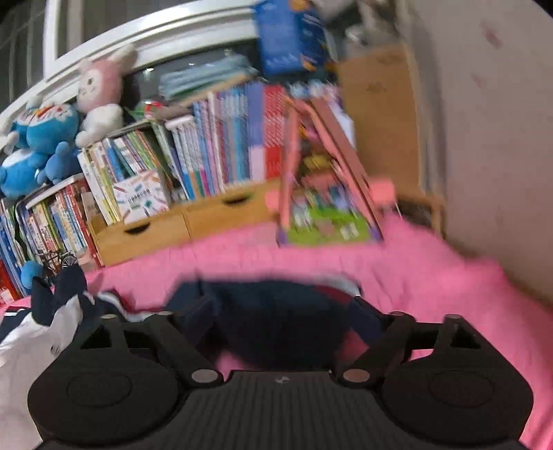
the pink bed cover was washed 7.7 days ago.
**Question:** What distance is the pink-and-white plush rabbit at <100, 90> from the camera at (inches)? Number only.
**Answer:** 17.3

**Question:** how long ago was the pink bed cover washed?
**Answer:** 7.7 days ago

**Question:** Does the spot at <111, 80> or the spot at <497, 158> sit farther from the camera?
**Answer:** spot at <111, 80>

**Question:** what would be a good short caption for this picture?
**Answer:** gripper over a pink bed by a bookshelf

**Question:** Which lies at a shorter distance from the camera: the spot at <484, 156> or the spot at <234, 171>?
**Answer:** spot at <484, 156>

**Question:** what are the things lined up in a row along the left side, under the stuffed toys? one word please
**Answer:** books

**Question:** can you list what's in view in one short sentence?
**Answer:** there are plush toys, rows of books, a pink bed cover, some dark fabric, a cardboard-colored panel and a black gripper.

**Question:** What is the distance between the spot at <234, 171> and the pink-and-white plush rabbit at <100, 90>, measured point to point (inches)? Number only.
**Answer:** 16.4

